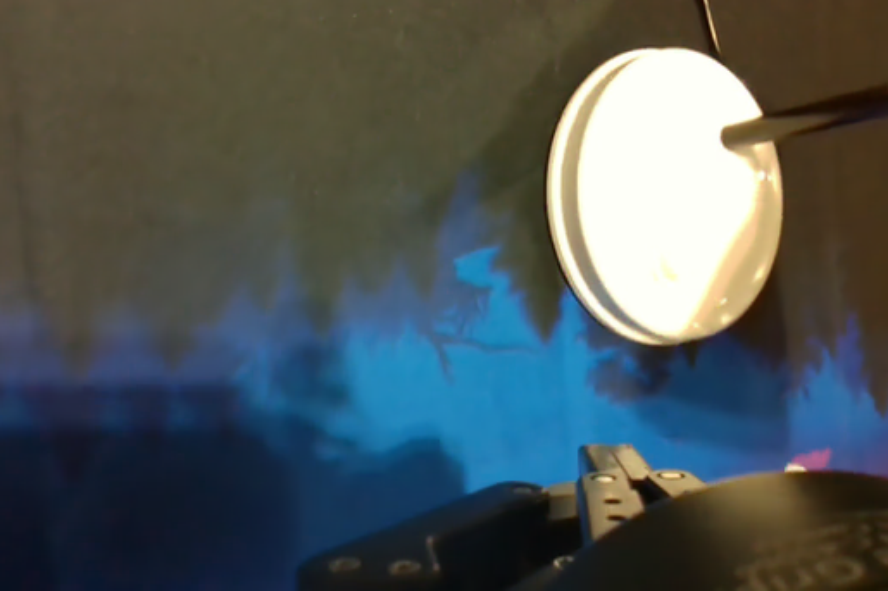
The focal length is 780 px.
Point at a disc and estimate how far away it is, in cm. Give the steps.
Location: (664, 202)
Opposite edges: (664, 49), (664, 343)
Size in pixels = 343 - 49 = 294 px
Real size: about 14.1 cm
Depth = focal length * real size / size in pixels = 780 * 14.1 / 294 = 37.4 cm
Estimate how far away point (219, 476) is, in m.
0.275
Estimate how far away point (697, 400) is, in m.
0.413
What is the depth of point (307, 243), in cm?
29.4
